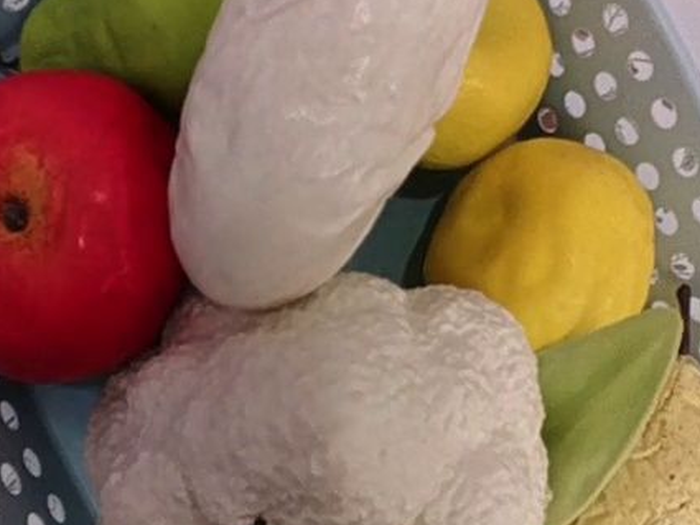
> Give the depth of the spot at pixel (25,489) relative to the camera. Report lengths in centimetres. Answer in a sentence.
In this image, the depth of the spot at pixel (25,489) is roughly 12.5 cm.
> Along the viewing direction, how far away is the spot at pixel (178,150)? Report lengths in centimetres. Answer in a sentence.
The z-distance from the camera to the spot at pixel (178,150) is 9.5 cm.
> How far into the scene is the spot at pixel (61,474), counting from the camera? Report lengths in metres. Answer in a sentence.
In this image, the depth of the spot at pixel (61,474) is roughly 0.149 m.
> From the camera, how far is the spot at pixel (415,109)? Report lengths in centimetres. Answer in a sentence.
Looking through the camera, the spot at pixel (415,109) is about 9.3 cm away.
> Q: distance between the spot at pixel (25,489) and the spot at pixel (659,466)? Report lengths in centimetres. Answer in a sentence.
As the crow flies, the spot at pixel (25,489) to the spot at pixel (659,466) is 17.2 cm.
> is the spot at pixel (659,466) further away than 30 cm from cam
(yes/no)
No
